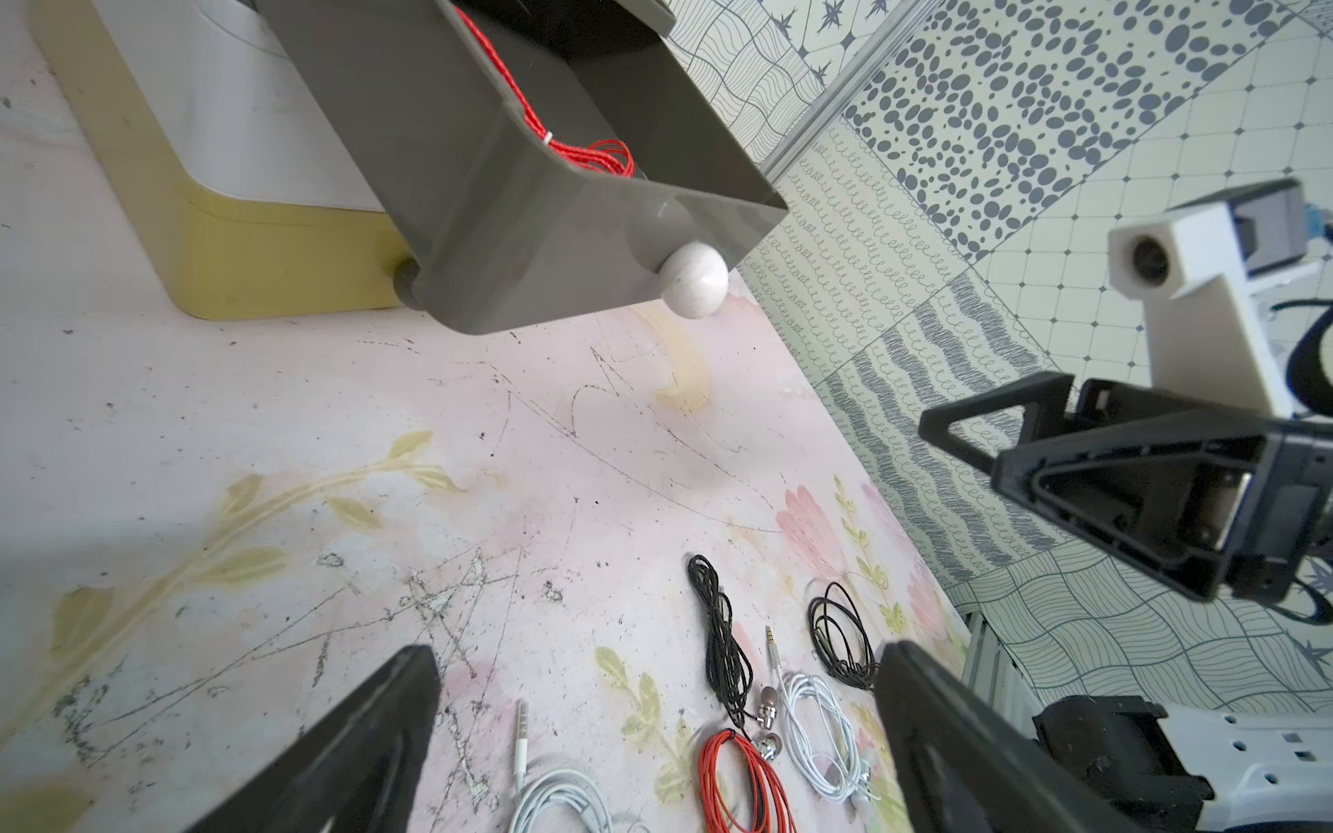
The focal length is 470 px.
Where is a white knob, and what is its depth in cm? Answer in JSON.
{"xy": [691, 273], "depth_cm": 18.1}
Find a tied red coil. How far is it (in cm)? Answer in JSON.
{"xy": [766, 788], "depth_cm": 27.9}
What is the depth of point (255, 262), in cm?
21.5
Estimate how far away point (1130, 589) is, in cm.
59.0
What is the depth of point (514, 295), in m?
0.131
